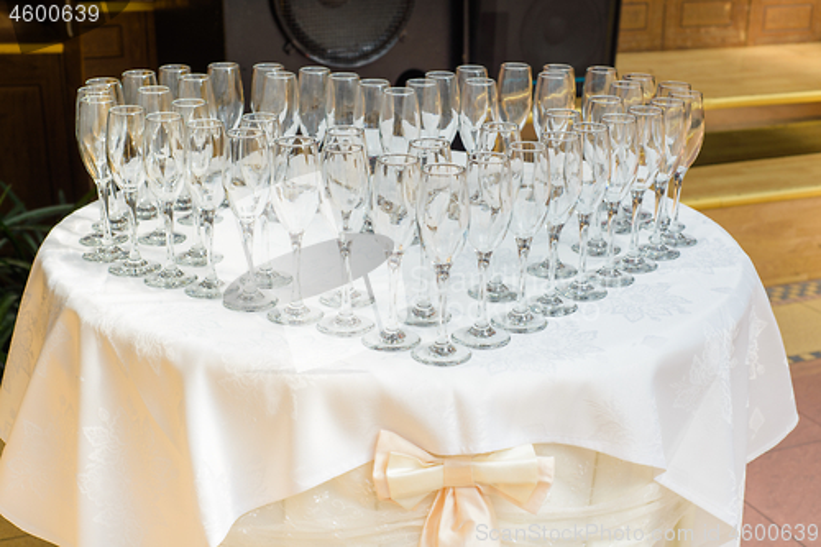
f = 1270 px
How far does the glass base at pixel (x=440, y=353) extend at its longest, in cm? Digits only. 6.0
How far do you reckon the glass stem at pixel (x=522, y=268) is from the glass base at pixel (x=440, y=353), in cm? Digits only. 15.5
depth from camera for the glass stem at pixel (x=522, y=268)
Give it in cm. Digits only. 138.1
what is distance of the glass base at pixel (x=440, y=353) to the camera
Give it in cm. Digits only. 129.1
